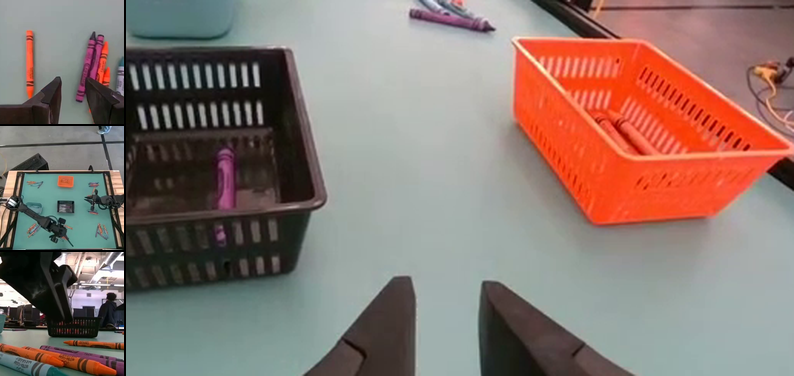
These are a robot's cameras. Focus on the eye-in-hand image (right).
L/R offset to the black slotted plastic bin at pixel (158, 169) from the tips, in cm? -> 15.0 centimetres left
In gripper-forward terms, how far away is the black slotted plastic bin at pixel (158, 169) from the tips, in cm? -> approximately 18.0 centimetres
